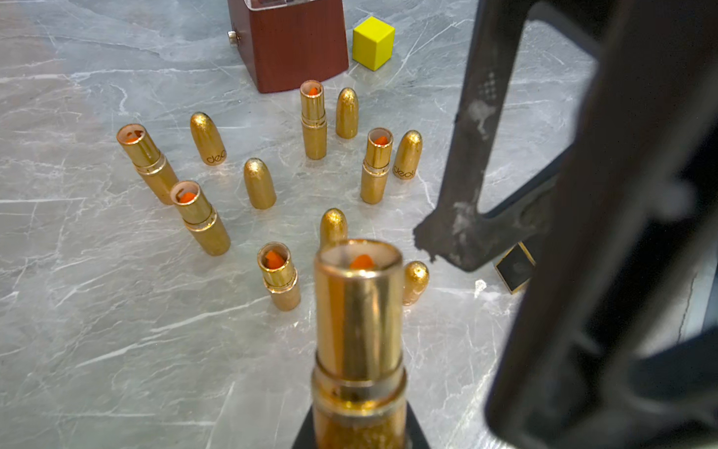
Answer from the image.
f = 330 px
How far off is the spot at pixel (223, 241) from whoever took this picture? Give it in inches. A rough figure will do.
about 9 in

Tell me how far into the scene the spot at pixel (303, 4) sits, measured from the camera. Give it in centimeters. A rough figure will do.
about 27 cm

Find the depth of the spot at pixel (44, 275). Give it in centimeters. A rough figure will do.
about 22 cm

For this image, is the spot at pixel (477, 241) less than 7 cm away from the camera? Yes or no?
no

